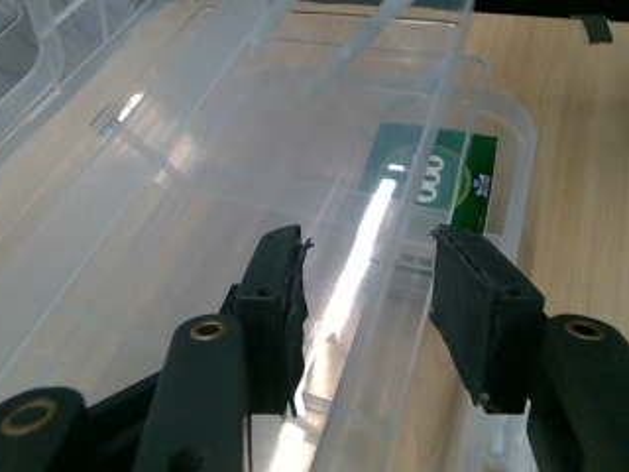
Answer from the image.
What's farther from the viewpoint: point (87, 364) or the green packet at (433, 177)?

point (87, 364)

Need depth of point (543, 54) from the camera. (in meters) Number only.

0.401

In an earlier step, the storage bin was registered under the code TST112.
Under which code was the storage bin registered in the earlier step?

The storage bin was registered under the code TST112.

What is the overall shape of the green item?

Rectangular

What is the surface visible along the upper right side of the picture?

A light wood-grain tabletop

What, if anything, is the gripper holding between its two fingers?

The gripper's fingers are apart and it is not holding anything.

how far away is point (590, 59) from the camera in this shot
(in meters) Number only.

0.384

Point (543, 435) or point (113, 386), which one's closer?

point (543, 435)

